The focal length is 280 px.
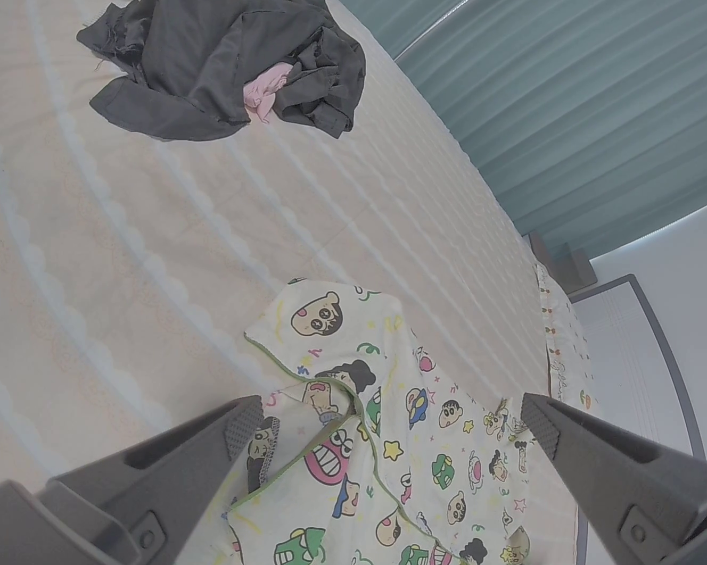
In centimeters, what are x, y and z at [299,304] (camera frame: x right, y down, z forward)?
(-5.5, 2.3, 28.0)

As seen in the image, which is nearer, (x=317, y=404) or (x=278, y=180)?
(x=317, y=404)

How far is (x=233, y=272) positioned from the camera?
0.250 m

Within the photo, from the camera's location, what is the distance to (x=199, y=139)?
26.5 cm

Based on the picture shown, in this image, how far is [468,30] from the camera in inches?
36.74

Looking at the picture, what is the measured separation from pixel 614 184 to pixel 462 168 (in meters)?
1.047

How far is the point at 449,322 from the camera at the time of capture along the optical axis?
1.485 feet

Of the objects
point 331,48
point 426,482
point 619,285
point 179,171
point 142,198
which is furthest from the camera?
point 619,285

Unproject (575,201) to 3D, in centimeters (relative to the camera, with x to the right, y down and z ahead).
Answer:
(126.8, -45.6, 123.4)

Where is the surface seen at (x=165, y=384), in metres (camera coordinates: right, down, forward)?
(-0.139, 0.076, 0.180)

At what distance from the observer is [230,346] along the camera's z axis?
0.224m

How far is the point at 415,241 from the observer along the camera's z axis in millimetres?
479

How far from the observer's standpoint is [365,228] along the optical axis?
1.310 ft

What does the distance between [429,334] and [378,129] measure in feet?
1.505

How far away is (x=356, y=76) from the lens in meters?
0.418

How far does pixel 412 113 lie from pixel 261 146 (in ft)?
2.210

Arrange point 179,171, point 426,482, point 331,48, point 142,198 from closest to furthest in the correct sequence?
1. point 142,198
2. point 179,171
3. point 426,482
4. point 331,48

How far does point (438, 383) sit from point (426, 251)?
0.778ft

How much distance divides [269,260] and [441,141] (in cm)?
87.1

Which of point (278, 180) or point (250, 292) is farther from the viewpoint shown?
point (278, 180)

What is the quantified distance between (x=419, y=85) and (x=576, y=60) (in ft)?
2.703

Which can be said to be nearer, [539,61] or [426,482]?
[426,482]

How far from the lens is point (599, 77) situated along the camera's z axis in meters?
0.777
